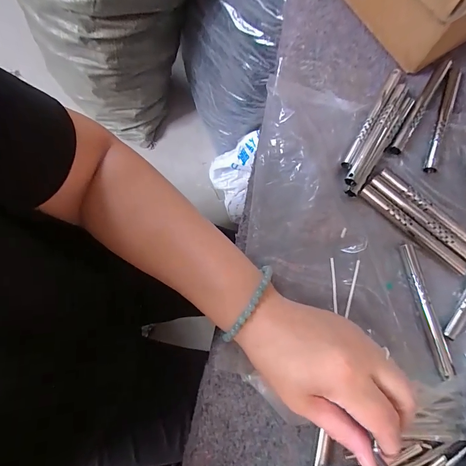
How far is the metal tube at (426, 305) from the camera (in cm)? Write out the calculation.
Edge pixels: (404, 243), (449, 378)
Real size: about 11.6 cm
Apparent size = sqrt((449 - 404)^2 + (378 - 243)^2) = 142 px
Focal length: about 310 px
Distance from the camera = focal length * real size / apparent size = 310 * 11.6 / 142 = 25.3 cm
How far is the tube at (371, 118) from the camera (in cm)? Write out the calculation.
Edge pixels: (399, 69), (344, 168)
Real size: about 10.4 cm
Apparent size = sqrt((399 - 344)^2 + (168 - 69)^2) = 113 px
Distance from the camera = focal length * real size / apparent size = 310 * 10.4 / 113 = 28.5 cm
